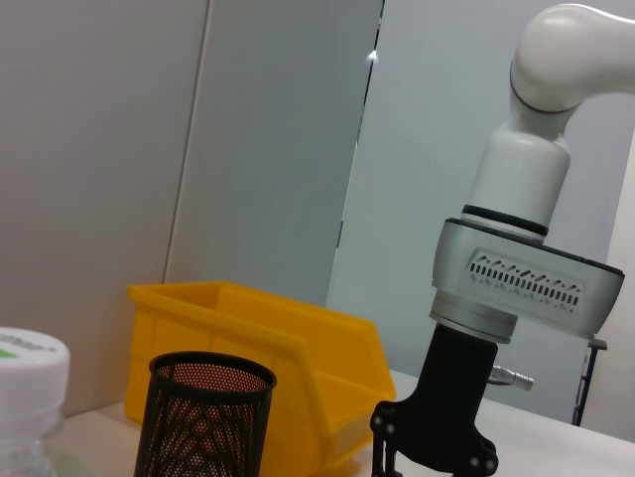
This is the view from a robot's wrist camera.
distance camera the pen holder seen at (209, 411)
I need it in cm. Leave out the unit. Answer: 35.9
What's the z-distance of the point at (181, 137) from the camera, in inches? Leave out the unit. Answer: 23.6
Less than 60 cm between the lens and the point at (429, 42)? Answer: No
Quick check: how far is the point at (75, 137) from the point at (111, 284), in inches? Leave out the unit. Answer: 5.5
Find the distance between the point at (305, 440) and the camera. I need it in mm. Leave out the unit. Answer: 461
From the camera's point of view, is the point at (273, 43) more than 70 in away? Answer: No
